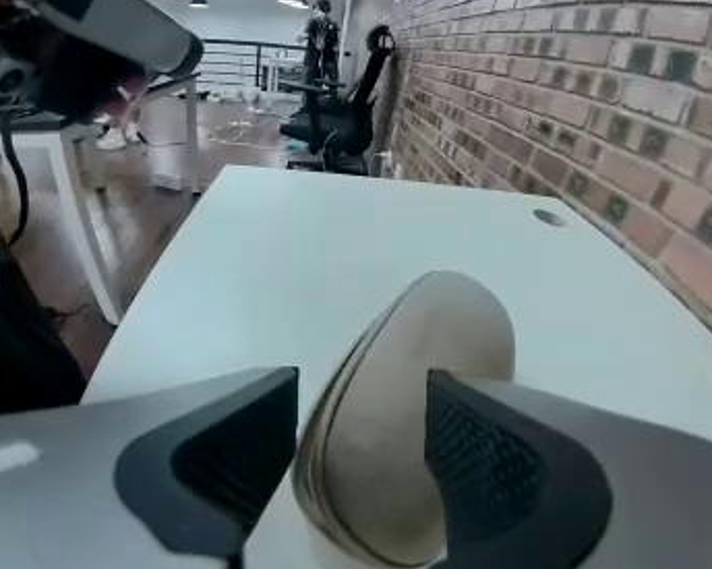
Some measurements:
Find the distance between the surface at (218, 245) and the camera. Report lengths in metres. 0.289 m.
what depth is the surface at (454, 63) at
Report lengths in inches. 34.2 in.
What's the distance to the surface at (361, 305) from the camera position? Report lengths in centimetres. 25.8 cm.
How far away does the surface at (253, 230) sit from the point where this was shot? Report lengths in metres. 0.315 m.
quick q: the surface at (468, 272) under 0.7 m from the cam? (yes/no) Yes.
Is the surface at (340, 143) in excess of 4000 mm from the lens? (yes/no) No.
